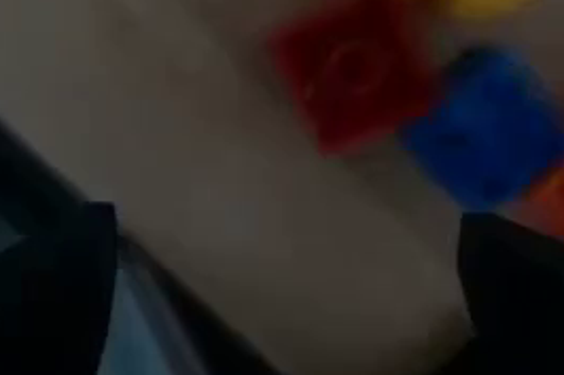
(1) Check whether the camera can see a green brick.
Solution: No.
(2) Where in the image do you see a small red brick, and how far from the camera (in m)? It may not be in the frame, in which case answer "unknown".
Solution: column 353, row 62, 0.17 meters
